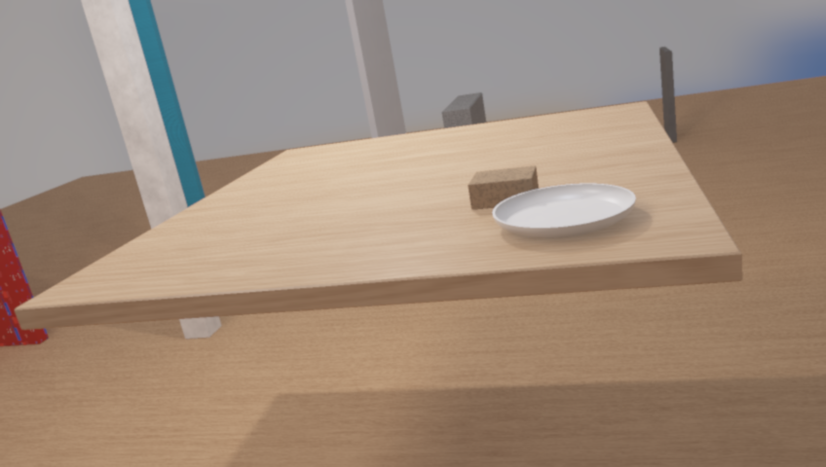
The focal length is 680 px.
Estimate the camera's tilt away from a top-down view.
72°
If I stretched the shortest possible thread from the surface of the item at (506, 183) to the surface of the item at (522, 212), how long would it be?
4 millimetres
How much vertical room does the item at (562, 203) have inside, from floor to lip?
15 millimetres
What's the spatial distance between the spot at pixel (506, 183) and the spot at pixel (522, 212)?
58 millimetres
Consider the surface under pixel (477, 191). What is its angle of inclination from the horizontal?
90°
